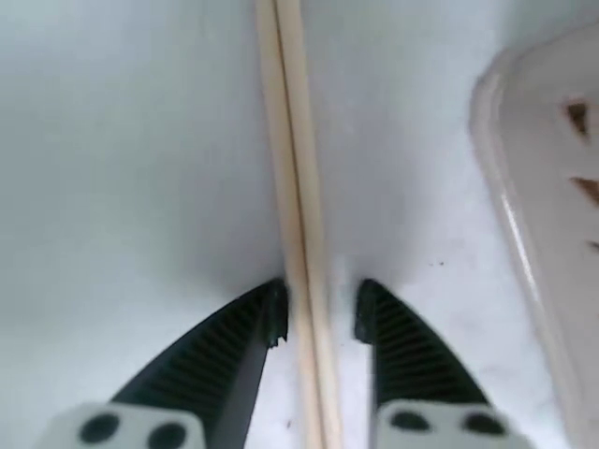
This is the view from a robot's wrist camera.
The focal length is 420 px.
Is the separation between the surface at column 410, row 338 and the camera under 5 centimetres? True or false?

False.

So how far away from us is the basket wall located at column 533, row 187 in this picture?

12.5 centimetres.

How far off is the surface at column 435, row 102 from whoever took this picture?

12.3 centimetres.

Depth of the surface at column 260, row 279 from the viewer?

13.8 centimetres.

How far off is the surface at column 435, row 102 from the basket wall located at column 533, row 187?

3.9 centimetres.

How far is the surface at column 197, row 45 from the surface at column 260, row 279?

7.2 centimetres.

